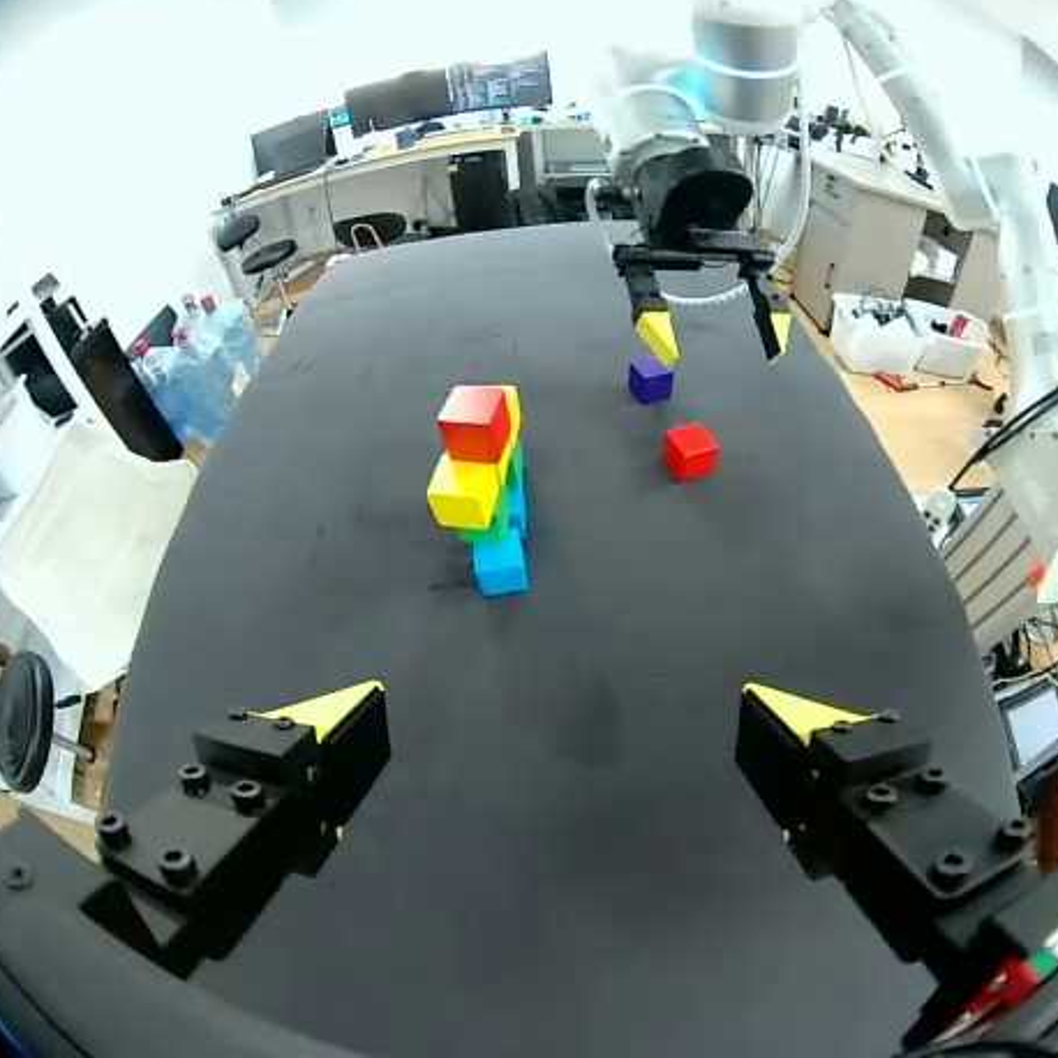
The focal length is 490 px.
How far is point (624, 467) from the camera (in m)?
0.378
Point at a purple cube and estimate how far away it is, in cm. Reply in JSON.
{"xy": [647, 375], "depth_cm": 40.1}
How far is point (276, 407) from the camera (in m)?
0.465
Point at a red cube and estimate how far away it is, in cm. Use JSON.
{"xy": [474, 421], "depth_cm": 24.5}
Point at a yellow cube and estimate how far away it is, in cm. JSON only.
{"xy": [463, 490], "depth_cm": 25.6}
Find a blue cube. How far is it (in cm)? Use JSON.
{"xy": [500, 562], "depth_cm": 29.6}
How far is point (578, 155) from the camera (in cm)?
227.9
